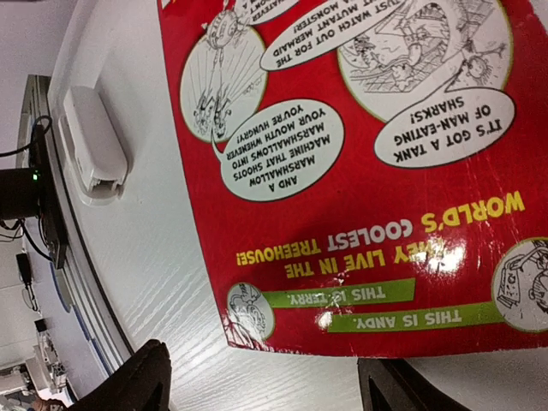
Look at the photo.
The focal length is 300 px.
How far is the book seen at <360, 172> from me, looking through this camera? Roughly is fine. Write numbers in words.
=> Three inches.
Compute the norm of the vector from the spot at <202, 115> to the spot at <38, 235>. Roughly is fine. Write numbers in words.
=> Eighteen inches.
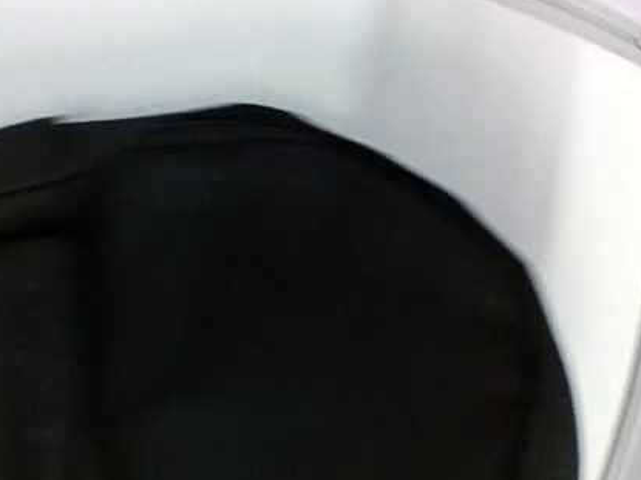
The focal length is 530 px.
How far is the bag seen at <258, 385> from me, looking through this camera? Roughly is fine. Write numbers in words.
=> Nine inches.
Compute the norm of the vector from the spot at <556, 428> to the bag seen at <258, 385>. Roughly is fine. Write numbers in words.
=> Six inches.
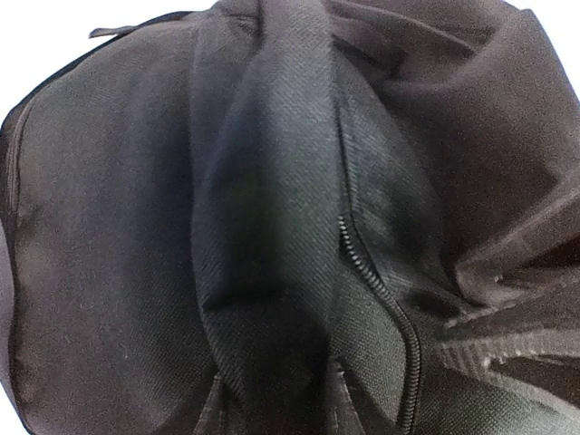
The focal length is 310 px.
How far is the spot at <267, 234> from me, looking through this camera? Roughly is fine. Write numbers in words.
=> Four inches.
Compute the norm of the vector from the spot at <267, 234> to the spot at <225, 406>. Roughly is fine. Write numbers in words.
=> Two inches.
